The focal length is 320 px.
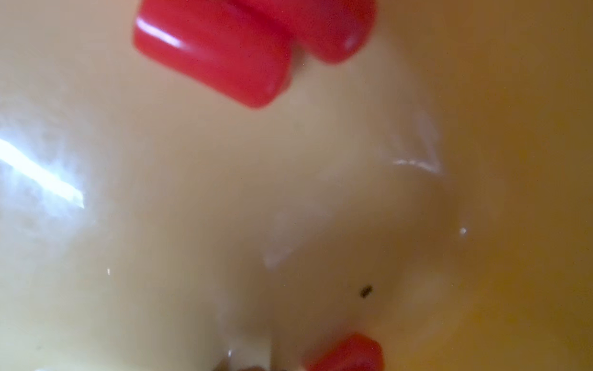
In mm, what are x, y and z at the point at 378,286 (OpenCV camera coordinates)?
(20, 24, 83)

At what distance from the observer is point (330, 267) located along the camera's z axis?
77mm

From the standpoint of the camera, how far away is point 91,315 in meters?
0.06

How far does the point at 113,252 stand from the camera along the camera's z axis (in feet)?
0.20

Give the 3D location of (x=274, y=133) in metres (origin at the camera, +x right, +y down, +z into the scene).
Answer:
(-0.005, -0.009, 0.061)

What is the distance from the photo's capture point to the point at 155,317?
0.07 meters

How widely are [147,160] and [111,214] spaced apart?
0.01 m

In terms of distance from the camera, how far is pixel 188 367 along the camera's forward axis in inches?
2.98

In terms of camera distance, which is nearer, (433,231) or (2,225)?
(2,225)

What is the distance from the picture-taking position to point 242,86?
53mm

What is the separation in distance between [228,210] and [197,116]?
0.02 meters

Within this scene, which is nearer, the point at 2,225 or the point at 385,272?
the point at 2,225

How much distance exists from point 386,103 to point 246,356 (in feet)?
0.21

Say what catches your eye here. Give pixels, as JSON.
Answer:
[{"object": "sleeves", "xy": [212, 39]}]

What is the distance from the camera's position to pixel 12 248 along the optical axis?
0.178 feet

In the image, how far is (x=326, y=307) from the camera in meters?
0.08

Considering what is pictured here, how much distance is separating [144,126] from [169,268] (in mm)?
28
